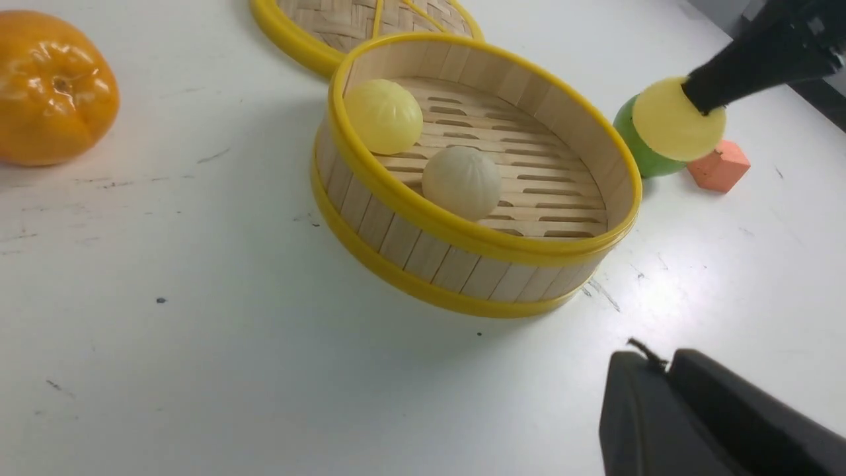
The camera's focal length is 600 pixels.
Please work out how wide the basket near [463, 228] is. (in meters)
0.194 m
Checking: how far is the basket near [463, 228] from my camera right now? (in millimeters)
327 mm
